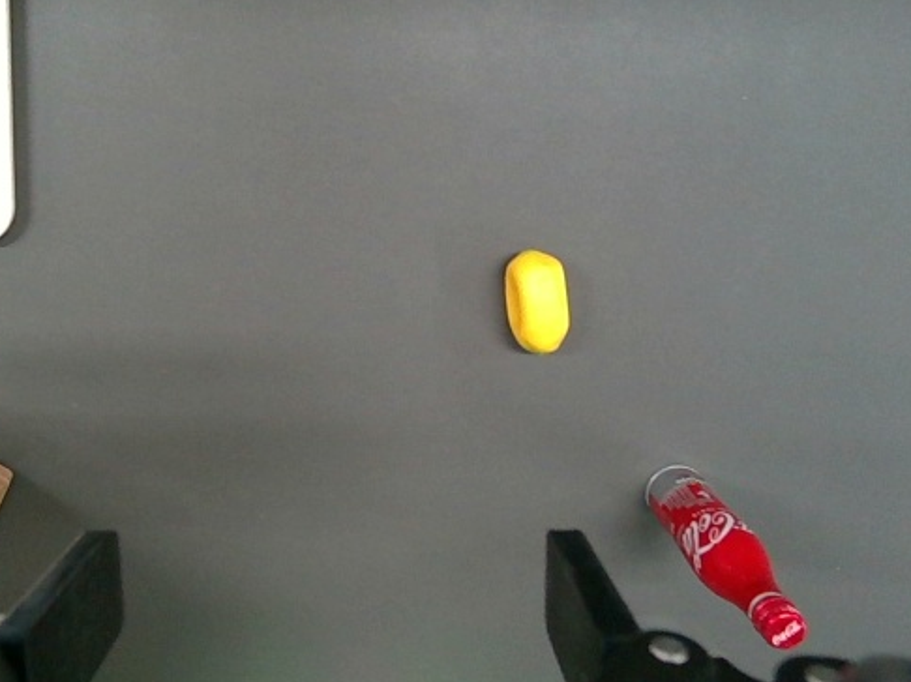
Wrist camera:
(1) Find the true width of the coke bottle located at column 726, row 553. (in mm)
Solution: 49mm.
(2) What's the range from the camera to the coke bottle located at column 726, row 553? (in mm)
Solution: 501mm.
